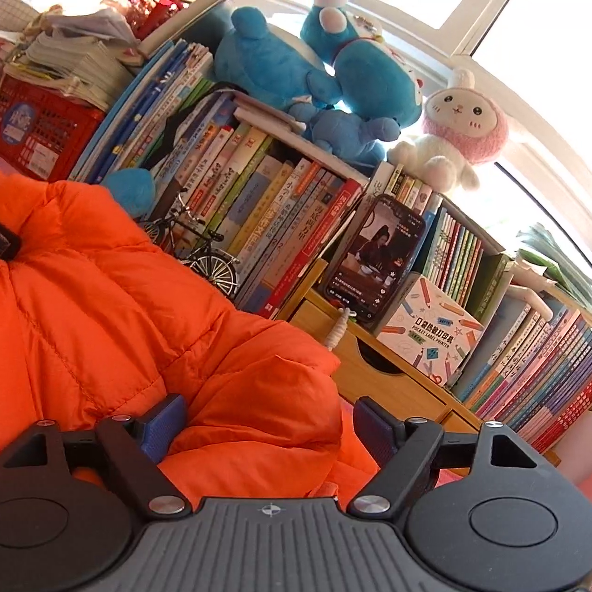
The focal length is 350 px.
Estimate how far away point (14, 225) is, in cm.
16.1
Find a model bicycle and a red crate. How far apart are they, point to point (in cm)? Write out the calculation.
Model bicycle: pixel (215, 265), depth: about 43.4 cm
Red crate: pixel (42, 132), depth: about 39.6 cm
Difference across the image: about 36.2 cm
Depth difference = 43.4 - 39.6 = 3.8 cm
Straight-line distance = sqrt(difference across the image^2 + depth difference^2) = sqrt(36.2^2 + 3.8^2) = 36.4 cm
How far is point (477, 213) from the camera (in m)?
0.441
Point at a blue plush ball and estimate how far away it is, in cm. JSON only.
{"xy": [132, 187], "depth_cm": 38.6}
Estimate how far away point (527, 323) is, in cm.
38.3
